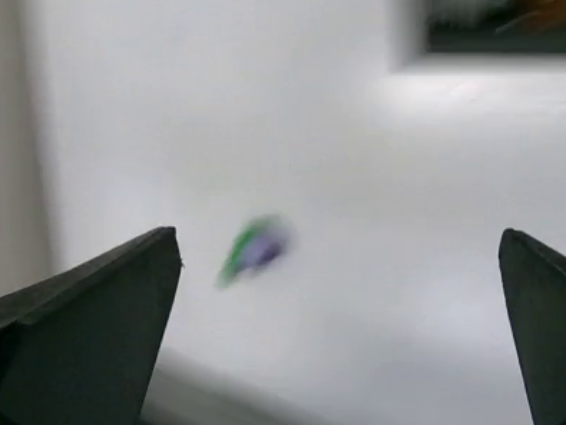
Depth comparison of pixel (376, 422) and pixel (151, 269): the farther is pixel (376, 422).
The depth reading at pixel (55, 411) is 9.8 cm.
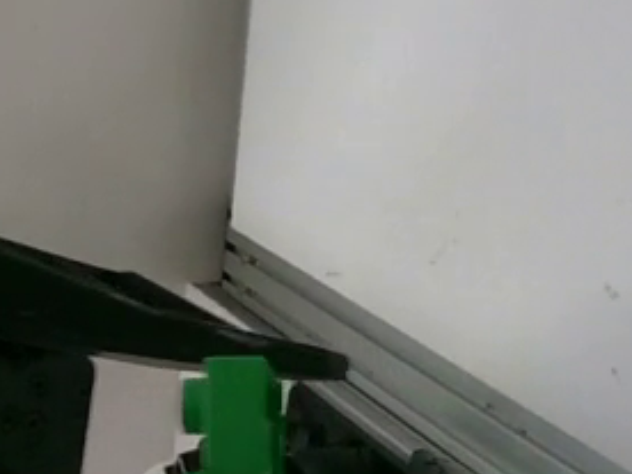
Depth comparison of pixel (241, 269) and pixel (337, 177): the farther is pixel (241, 269).
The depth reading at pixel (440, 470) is 13.4 cm.
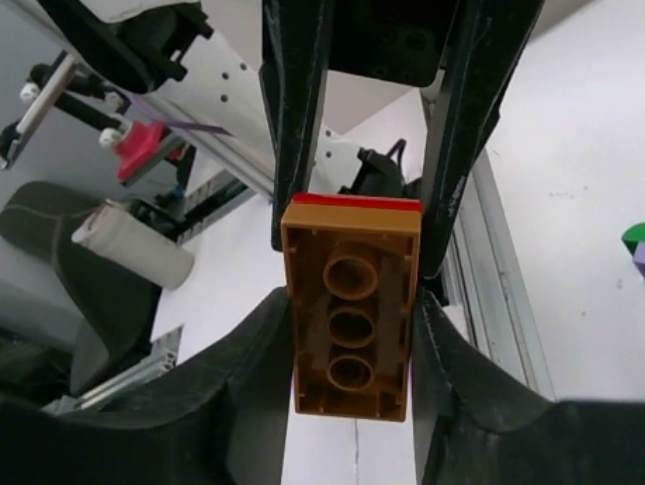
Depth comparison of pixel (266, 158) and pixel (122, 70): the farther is pixel (266, 158).
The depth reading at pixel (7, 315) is 279.8 cm.
